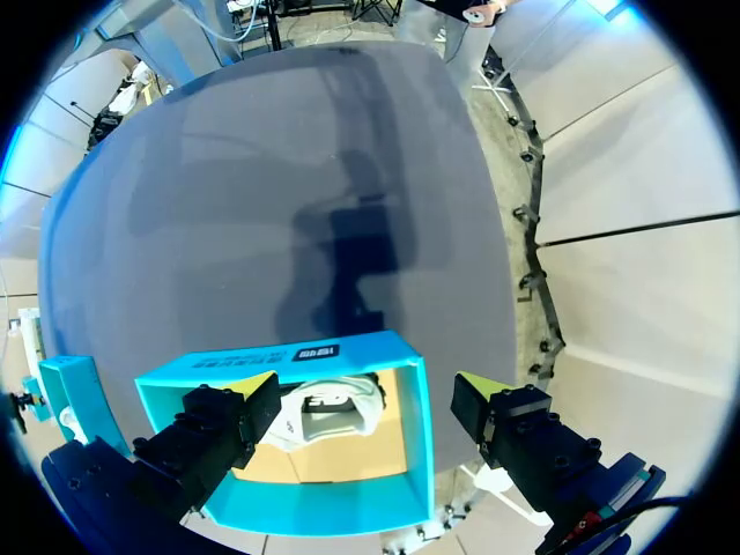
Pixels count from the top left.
Checking: how far is the point at (301, 148) from my camera right now? Give it in meters. Roughly is fine.
Answer:
0.35
Which object lies further away from the lens, the point at (315, 436) or the point at (239, 145)?
Answer:
point at (239, 145)
how far away is the point at (448, 377) from the camera in this shot
Give it in meters. Roughly is fine.
Answer:
0.38
what depth is the point at (216, 133) at
Give it in meters. Roughly is fine.
Answer:
0.34
Let me know the depth of the point at (528, 186). Give it in meters. Roughly is fine.
Answer:
1.25
Please report the distance between the lens and the point at (387, 333). Give it in meters. Roughly is fine.
Answer:
0.34
Please give distance of the point at (315, 436) from the point at (448, 377). Give it in meters. Roughly is fine.
Answer:
0.24
